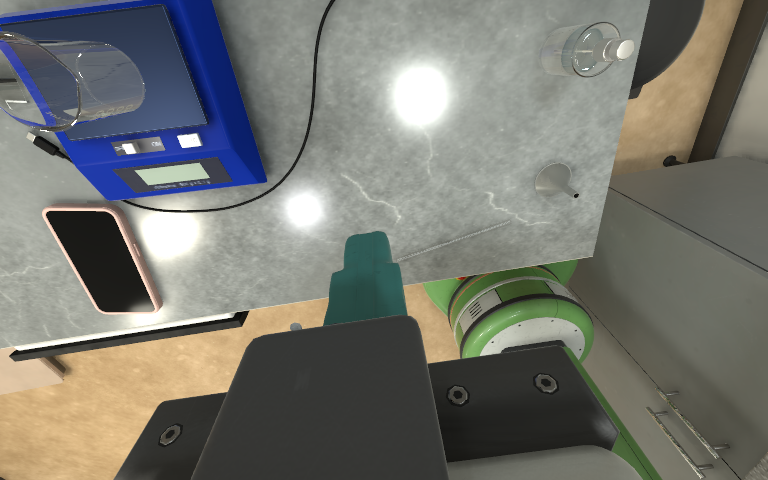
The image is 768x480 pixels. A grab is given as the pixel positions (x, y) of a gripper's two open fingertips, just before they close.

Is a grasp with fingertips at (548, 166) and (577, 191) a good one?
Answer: Yes

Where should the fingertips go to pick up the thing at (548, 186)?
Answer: [[555, 161], [561, 206]]

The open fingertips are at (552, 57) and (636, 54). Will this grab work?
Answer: Yes

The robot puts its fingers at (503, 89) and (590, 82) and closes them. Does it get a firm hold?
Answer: No

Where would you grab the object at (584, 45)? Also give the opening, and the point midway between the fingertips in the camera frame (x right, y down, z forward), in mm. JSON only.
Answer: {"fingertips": [[584, 89], [606, 8]], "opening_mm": 54, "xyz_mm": [165, -148, 243]}

